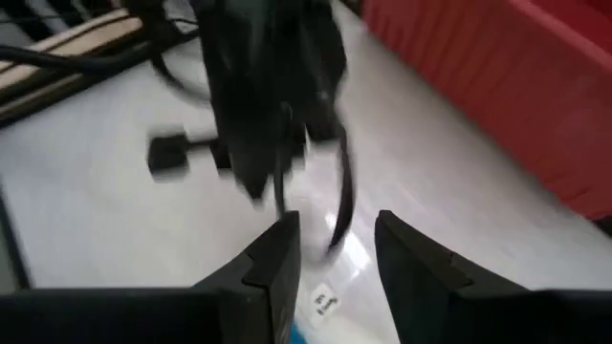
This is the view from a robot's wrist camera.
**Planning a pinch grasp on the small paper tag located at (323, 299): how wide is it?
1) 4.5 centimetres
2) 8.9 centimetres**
1)

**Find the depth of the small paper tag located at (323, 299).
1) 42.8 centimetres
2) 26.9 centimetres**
1)

